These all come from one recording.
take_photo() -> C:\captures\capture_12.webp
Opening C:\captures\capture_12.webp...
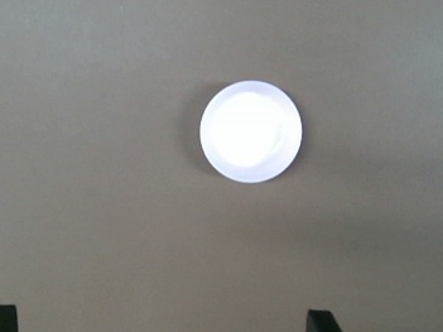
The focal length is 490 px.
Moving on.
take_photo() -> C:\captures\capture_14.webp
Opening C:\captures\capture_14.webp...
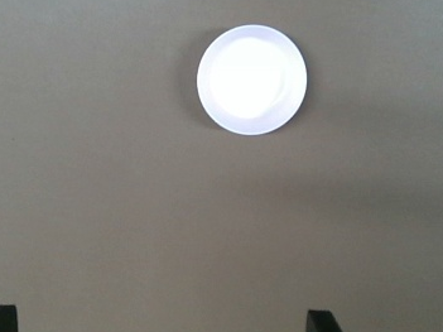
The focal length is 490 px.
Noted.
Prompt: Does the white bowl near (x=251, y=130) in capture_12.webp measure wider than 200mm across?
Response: Nope.

